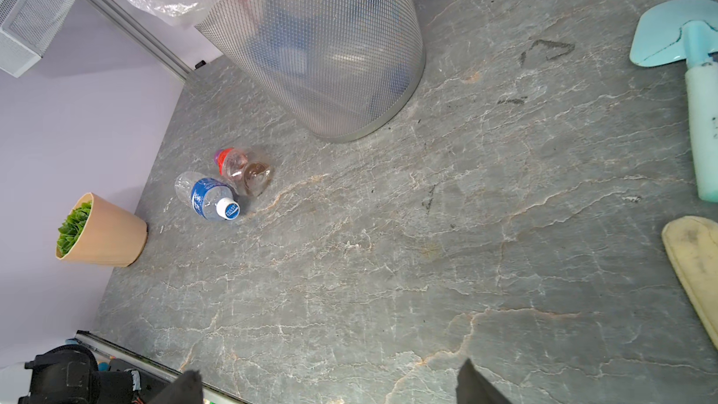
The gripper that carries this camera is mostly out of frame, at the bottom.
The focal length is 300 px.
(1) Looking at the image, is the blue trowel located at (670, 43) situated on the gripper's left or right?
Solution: Right
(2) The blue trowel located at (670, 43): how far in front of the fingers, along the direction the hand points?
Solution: Around 22.0 centimetres
